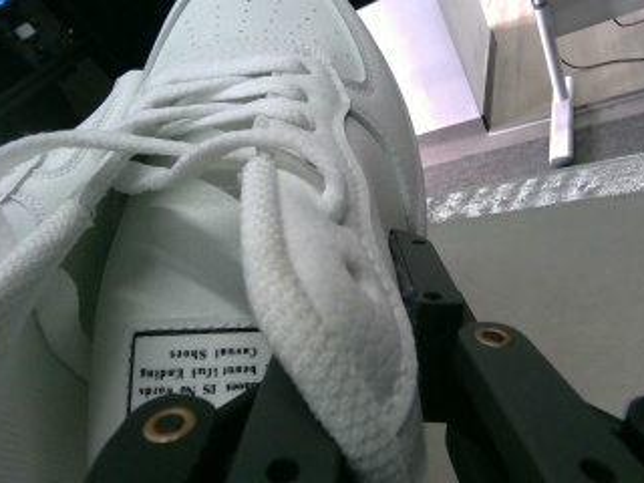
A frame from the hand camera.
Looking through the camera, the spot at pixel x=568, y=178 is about 24 cm away.
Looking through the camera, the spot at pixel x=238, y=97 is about 11 cm away.
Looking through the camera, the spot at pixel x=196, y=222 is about 10 cm away.
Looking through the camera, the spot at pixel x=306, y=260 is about 7 cm away.
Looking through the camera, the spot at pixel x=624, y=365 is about 17 cm away.
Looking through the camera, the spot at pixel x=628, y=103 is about 143 cm away.
